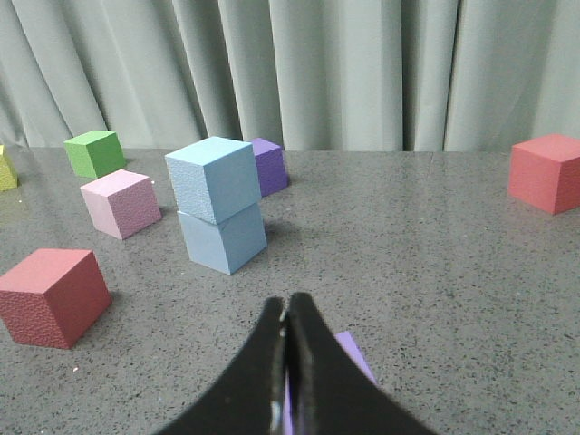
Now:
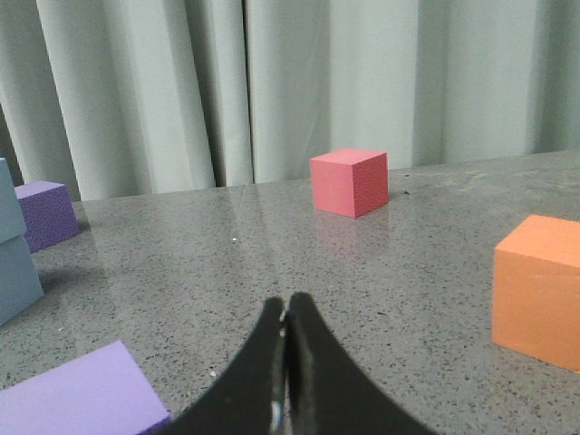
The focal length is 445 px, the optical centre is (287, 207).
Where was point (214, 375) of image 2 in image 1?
[404, 356]
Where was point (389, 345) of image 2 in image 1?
[571, 372]
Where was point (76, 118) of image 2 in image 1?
[287, 77]
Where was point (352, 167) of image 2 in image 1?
[560, 164]
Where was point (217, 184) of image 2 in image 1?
[405, 145]
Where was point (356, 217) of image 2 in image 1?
[554, 215]
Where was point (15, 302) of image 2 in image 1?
[249, 250]
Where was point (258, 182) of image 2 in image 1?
[448, 150]
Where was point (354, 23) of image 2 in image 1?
out of view
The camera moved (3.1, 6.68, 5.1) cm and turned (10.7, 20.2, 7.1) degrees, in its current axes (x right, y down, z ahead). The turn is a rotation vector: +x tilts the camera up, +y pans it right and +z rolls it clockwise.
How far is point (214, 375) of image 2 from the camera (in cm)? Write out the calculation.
Same point in image 1: (404, 356)
Lens distortion: small
With the camera's turn undone = (404, 356) rotated by (-10.7, -20.2, -7.1) degrees = (271, 441)
Disparity in y = 441 - 375 = 66 px
Pixels from centre = 441 - 207 = 234 px
Depth = (focal length * move down - pixels from centre * move ahead) / disparity = (445 * 6.68 - 234 * 5.1) / 66 = (2972.6 - 1193.4) / 66 = 1779.2 / 66 = 27.0 cm
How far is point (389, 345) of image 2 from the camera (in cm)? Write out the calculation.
Same point in image 1: (571, 372)
Lens distortion: small
With the camera's turn undone = (571, 372) rotated by (-10.7, -20.2, -7.1) degrees = (418, 415)
Disparity in y = 415 - 345 = 70 px
Pixels from centre = 415 - 207 = 208 px
Depth = (focal length * move down - pixels from centre * move ahead) / disparity = (445 * 6.68 - 208 * 5.1) / 70 = (2972.6 - 1060.8) / 70 = 1911.8 / 70 = 27.3 cm
